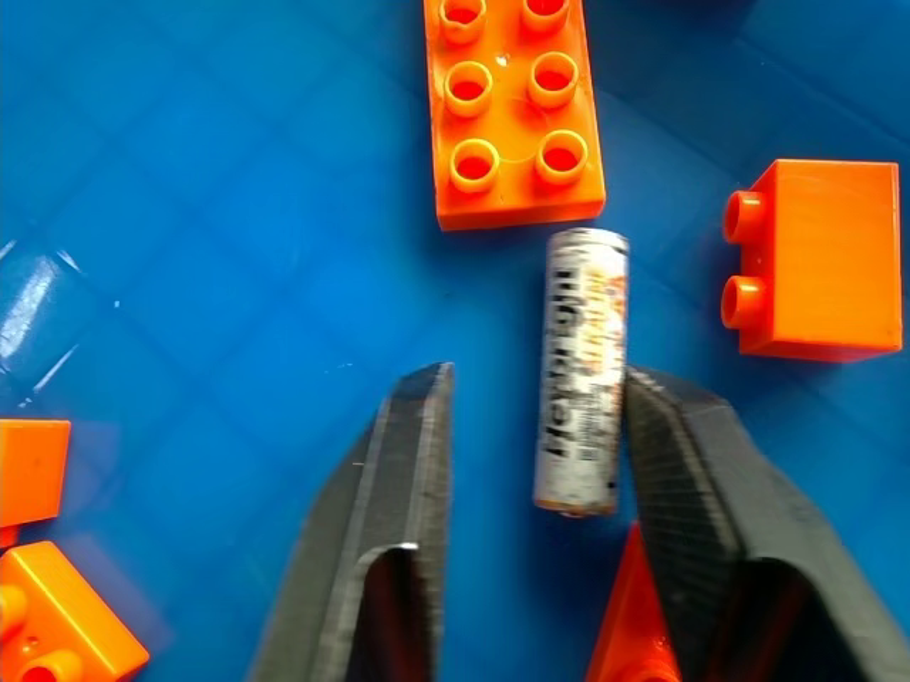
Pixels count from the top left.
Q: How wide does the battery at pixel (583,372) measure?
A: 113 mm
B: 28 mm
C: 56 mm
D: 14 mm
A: D
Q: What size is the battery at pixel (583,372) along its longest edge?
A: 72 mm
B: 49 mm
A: B
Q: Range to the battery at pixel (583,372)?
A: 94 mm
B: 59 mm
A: A
